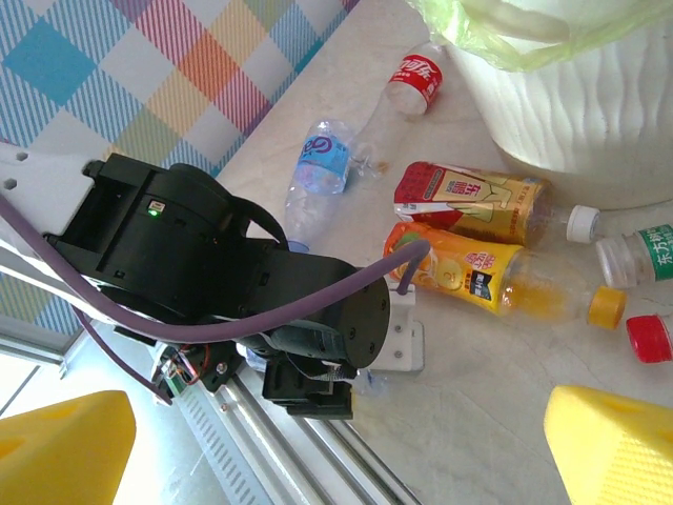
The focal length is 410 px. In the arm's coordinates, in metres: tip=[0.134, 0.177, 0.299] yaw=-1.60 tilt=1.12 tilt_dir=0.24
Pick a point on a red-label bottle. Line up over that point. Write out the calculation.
Red-label bottle: pixel (473, 201)
Spot straight below the gripper: (534, 492)
Error right in the picture ≈ 0.016 m (measured parallel to the ground, though from here the point appears left of the landing spot)
Error up in the picture ≈ 0.227 m
Picture right, in the arm's axes = (cos(yaw), sin(yaw)) = (cos(-1.60), sin(-1.60)) = (-0.029, -1.000)
Picture up, in the arm's axes = (-sin(yaw), cos(yaw)) = (1.000, -0.029)
Move = error right * picture right + error up * picture up = 0.016 * (-0.029, -1.000) + 0.227 * (1.000, -0.029) = (0.227, -0.023) m
Target = tip + move = (0.134, 0.177) + (0.227, -0.023) = (0.361, 0.154) m
Length of the move = sqrt(0.227^2 + (-0.023)^2) = 0.228 m
Lined up before the move (within 0.02 m)? 0.228 >= 0.02, so no
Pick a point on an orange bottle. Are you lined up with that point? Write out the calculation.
Orange bottle: pixel (484, 274)
Spot straight below the gripper: (534, 492)
Error right in the picture ≈ 0.008 m (measured parallel to the ground, though from here the point appears left of the landing spot)
Error up in the picture ≈ 0.154 m
Picture right, in the arm's axes = (cos(yaw), sin(yaw)) = (cos(-1.60), sin(-1.60)) = (-0.029, -1.000)
Picture up, in the arm's axes = (-sin(yaw), cos(yaw)) = (1.000, -0.029)
Move = error right * picture right + error up * picture up = 0.008 * (-0.029, -1.000) + 0.154 * (1.000, -0.029) = (0.154, -0.012) m
Target = tip + move = (0.134, 0.177) + (0.154, -0.012) = (0.288, 0.165) m
Length of the move = sqrt(0.154^2 + (-0.012)^2) = 0.154 m
Lined up (within 0.02 m)? 0.154 >= 0.02, so no
